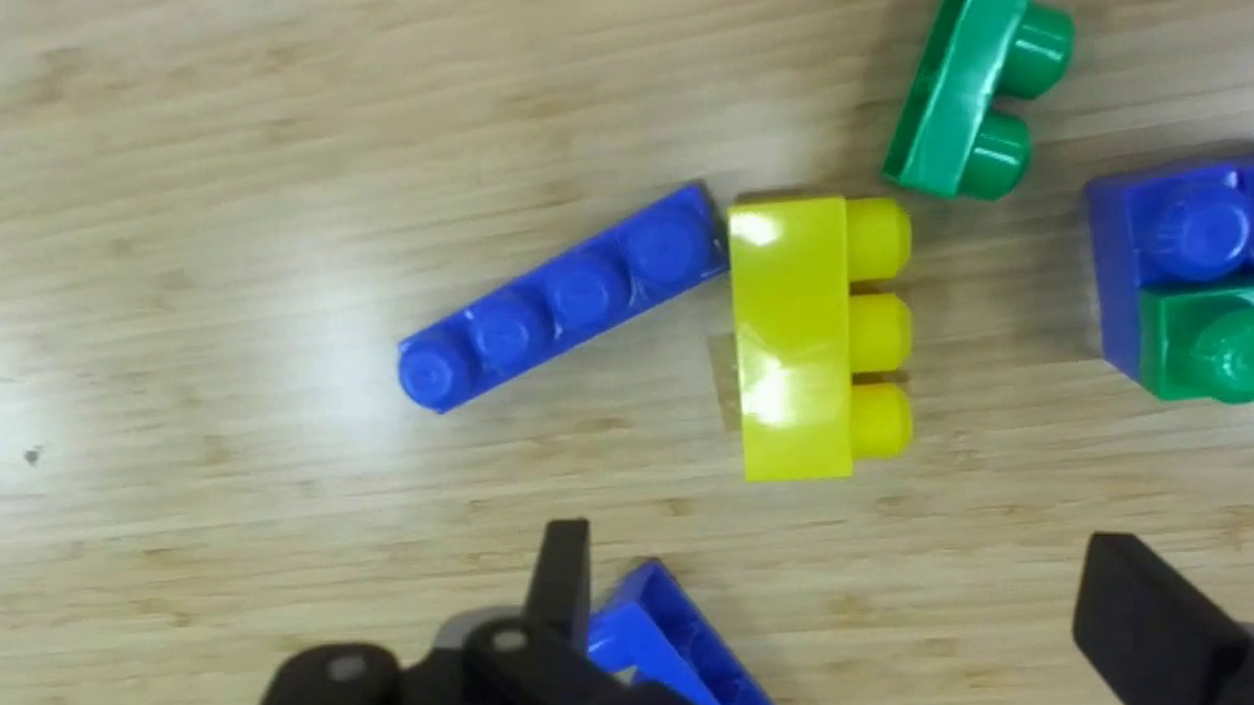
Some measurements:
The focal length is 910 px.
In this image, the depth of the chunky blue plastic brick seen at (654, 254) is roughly 296 mm.
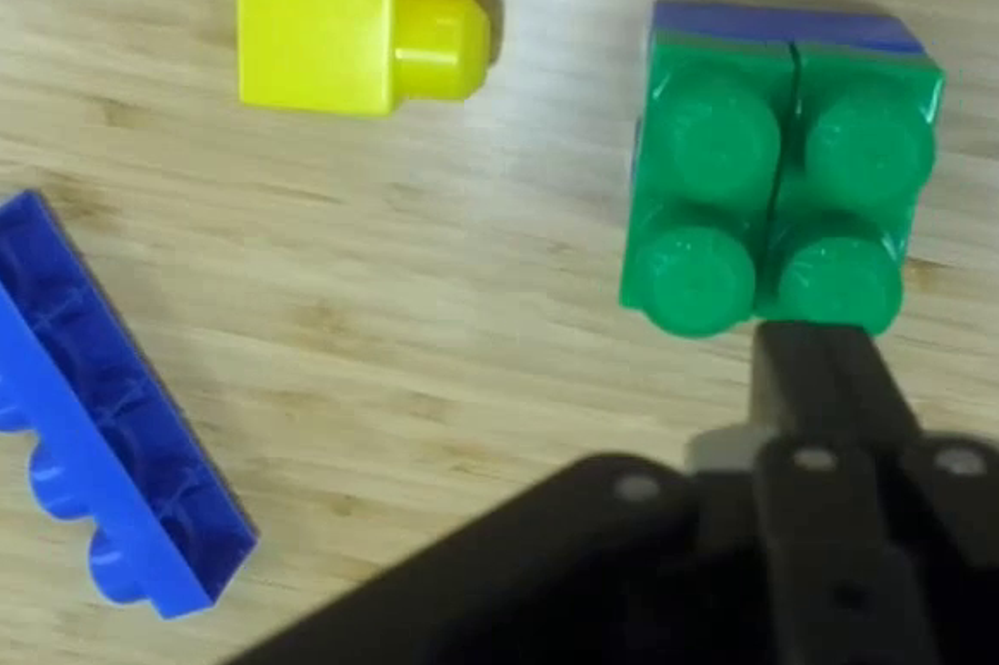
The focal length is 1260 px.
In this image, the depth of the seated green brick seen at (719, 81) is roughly 259 mm.
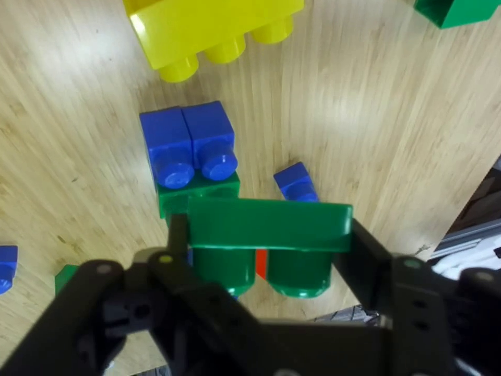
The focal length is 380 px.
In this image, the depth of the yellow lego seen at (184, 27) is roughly 208 mm.
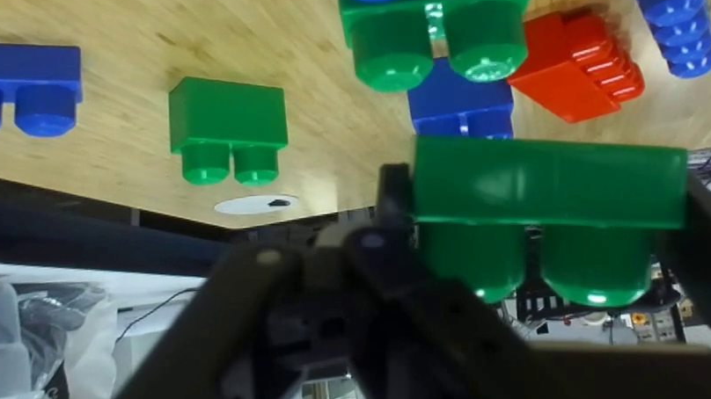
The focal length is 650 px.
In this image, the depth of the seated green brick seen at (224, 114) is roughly 375 mm.
